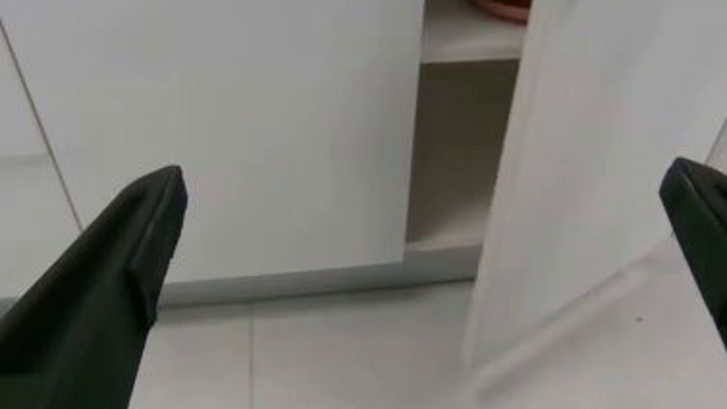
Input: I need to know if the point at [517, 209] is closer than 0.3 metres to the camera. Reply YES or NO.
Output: NO
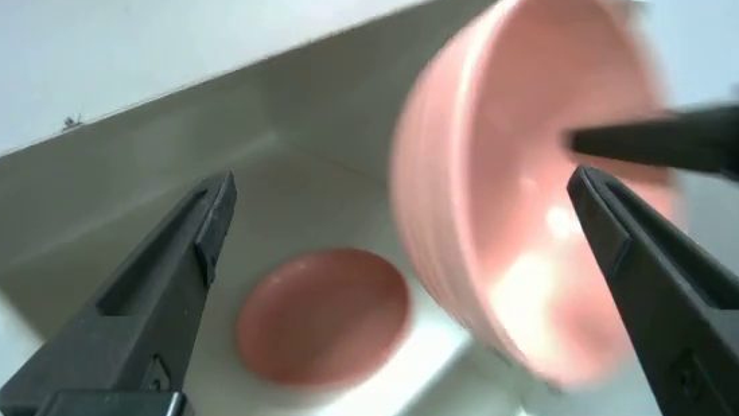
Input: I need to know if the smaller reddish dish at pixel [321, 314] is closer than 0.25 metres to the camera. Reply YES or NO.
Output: NO
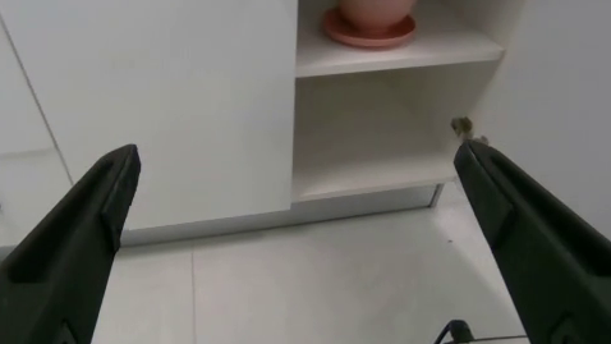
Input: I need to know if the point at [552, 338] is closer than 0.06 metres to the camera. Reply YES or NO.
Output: NO
